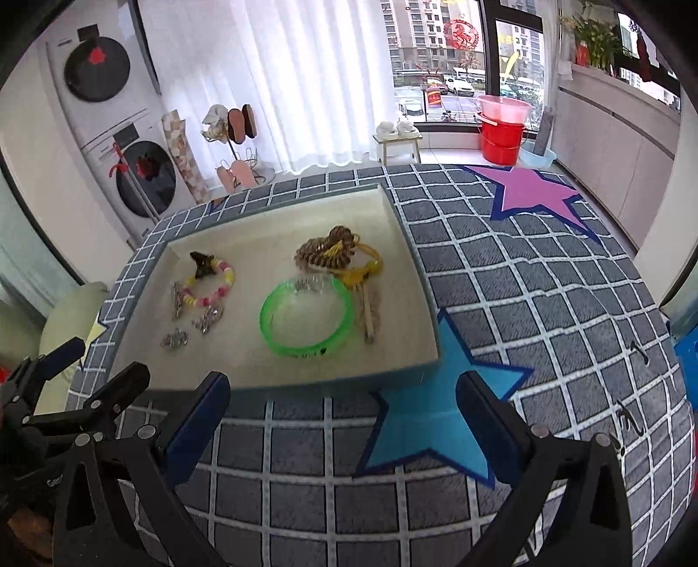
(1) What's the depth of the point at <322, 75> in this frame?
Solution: 1198 millimeters
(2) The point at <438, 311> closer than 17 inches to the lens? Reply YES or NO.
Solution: YES
